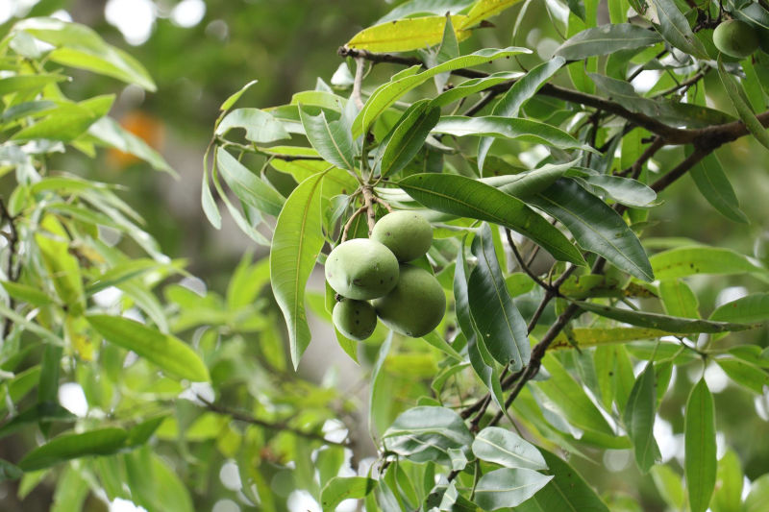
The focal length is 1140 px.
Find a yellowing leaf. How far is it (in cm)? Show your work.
Location: (407, 34)
Endpoints: (345, 45), (463, 25)
Span in pixels = √((463 - 345)² + (45 - 25)²) = 120 px
Real span ≈ 11.7 cm
Distance from the camera = focal length · real span / span in pixels = 1140 · 11.7 / 120 = 111.2 cm
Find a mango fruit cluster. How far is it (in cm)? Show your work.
Location: (385, 280)
Endpoints: (367, 337), (405, 211)
Span in pixels = √((405 - 367)² + (337 - 211)²) = 132 px
Real span ≈ 10.6 cm
Distance from the camera = focal length · real span / span in pixels = 1140 · 10.6 / 132 = 91.5 cm
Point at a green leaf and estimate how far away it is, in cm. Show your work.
Location: (297, 257)
Endpoints: (295, 367), (307, 179)
Span in pixels = √((307 - 295)² + (367 - 179)²) = 188 px
Real span ≈ 16.1 cm
Distance from the camera = focal length · real span / span in pixels = 1140 · 16.1 / 188 = 97.6 cm
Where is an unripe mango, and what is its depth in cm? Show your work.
Location: (412, 303)
Endpoints: (394, 330), (432, 274)
Span in pixels = √((432 - 394)² + (330 - 274)²) = 68 px
Real span ≈ 5.5 cm
Distance from the camera = focal length · real span / span in pixels = 1140 · 5.5 / 68 = 92.2 cm
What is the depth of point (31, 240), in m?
1.41
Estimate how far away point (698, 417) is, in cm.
117.5
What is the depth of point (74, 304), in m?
1.44
